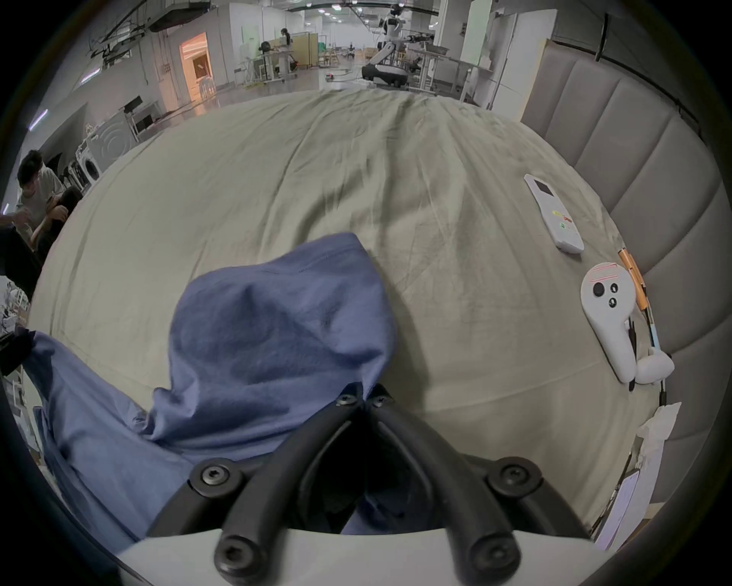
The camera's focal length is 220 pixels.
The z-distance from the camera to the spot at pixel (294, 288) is 0.131 m.
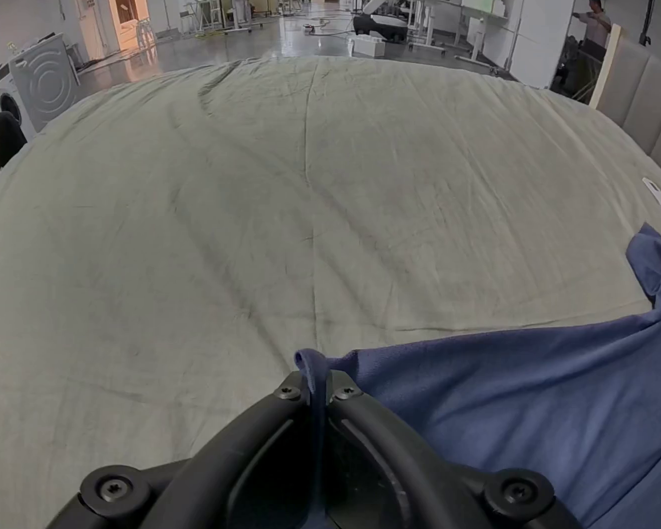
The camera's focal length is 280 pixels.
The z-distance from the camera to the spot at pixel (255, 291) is 0.212 m.
